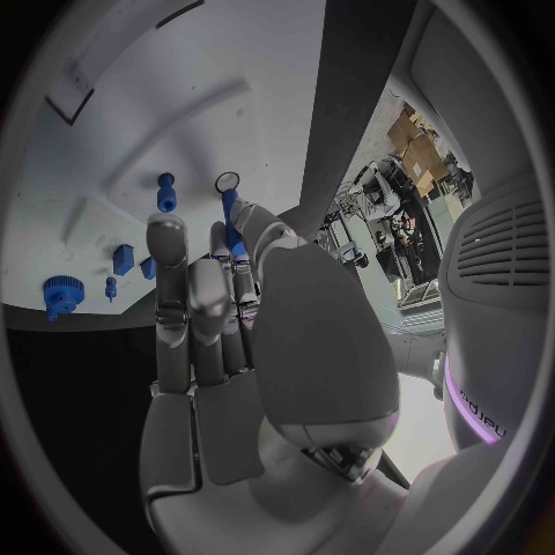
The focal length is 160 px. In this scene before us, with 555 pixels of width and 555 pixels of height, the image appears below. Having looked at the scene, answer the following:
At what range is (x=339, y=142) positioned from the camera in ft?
0.475

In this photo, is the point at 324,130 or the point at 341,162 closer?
the point at 324,130

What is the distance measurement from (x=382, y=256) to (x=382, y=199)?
88.3cm

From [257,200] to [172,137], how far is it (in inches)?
4.46

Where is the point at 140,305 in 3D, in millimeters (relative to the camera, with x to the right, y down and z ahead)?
(-275, 48, 249)

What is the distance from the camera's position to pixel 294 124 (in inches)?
4.13

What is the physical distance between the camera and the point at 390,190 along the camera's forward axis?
176.4 centimetres

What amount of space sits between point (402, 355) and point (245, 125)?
1.681 ft

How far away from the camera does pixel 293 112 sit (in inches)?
3.74

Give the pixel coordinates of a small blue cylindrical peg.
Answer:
[230,221]

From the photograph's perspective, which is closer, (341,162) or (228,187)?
(228,187)

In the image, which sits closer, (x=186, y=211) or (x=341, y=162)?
(x=186, y=211)

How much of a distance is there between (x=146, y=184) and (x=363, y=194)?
2.809m

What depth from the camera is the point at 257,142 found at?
106mm

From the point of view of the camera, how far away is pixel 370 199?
238.0 centimetres

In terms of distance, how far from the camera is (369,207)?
84.85 inches

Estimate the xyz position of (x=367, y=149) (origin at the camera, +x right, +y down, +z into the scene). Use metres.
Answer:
(1.146, -1.250, 1.462)

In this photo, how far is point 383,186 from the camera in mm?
1787
